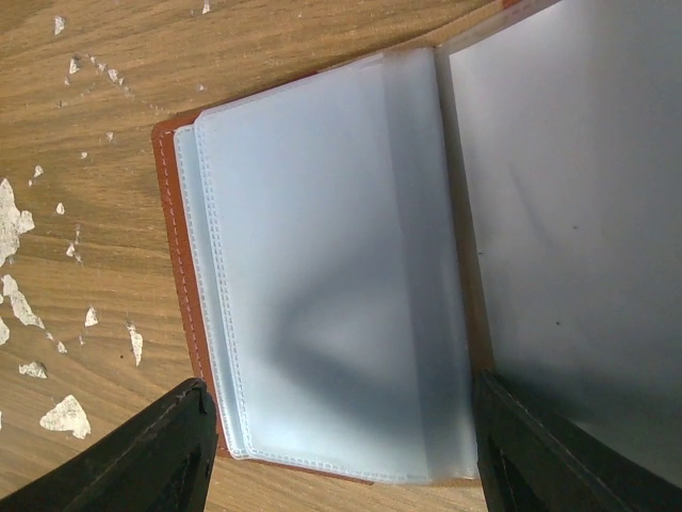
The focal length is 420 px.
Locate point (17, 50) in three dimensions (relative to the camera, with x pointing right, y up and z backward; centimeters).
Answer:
(-12.0, 7.6, -15.3)

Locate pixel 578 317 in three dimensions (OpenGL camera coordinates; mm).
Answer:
(47, -12, -82)

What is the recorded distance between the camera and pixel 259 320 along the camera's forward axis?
108 mm

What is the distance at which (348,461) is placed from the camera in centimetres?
10.1

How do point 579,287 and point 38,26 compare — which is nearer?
point 579,287

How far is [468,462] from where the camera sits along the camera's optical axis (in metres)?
0.093

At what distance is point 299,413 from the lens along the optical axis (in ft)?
0.347

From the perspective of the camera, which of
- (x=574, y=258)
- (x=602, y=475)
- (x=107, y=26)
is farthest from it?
(x=107, y=26)

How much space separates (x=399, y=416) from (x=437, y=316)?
25mm

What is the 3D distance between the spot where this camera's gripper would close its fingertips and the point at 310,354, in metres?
0.014

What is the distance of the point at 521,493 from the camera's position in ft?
0.258

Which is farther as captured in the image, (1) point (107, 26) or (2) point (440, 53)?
(1) point (107, 26)

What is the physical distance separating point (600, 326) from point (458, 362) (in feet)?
0.093

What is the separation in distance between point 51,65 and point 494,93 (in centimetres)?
15.2

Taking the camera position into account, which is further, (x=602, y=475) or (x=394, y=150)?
(x=394, y=150)

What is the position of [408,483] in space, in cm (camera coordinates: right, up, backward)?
(1.5, -5.2, -9.6)

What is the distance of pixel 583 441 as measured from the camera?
63 mm

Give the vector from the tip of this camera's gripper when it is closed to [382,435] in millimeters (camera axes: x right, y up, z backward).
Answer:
(9, -8, 0)

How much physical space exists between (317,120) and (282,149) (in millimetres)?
11

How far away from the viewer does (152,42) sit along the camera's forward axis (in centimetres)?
12.5

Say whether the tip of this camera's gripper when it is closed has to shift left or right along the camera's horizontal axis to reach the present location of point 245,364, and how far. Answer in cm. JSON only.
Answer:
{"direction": "left", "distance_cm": 2.7}

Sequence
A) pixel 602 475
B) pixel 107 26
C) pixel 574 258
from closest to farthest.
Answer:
pixel 602 475
pixel 574 258
pixel 107 26

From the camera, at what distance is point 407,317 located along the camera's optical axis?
89mm

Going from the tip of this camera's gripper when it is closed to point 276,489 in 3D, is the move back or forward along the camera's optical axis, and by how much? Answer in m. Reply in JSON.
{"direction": "forward", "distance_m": 0.032}

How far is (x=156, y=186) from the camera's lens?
5.20 inches

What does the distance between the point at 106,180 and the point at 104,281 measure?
1.40 inches

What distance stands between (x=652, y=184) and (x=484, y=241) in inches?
1.22
